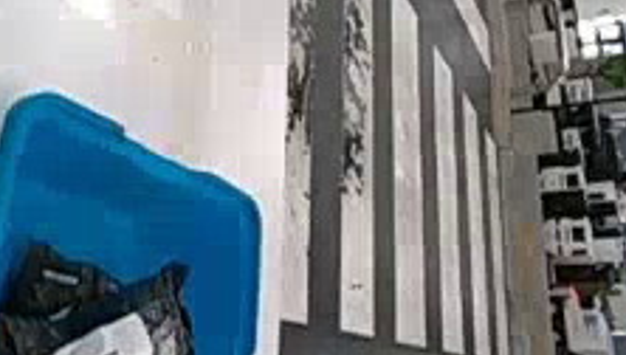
The distance from the camera to the surface at (232, 252) is 0.5 m.
From where the picture was taken, the surface at (514, 63) is about 7.8 m away.
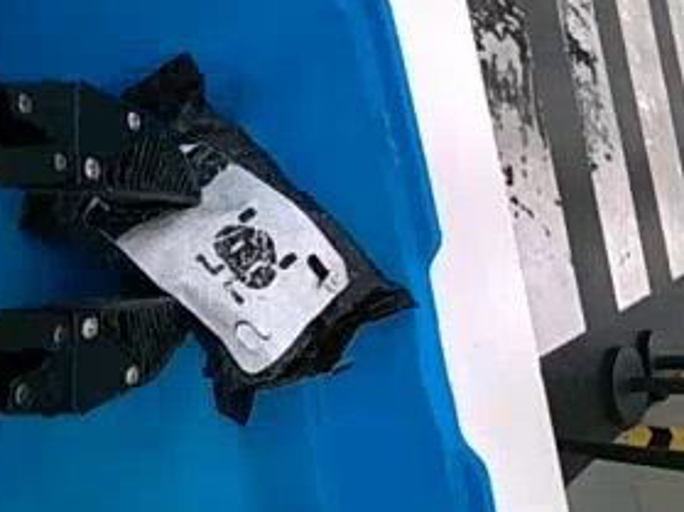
The distance from the camera to the surface at (160, 390) is 0.2 m.
From where the picture was taken, the surface at (653, 297) is about 2.5 m away.
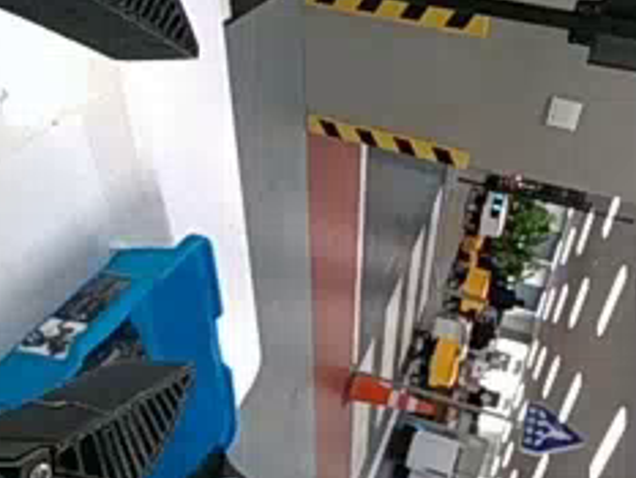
The distance from the camera to the surface at (468, 154) is 2.6 m.
From where the picture was taken, the surface at (509, 460) is about 7.7 m away.
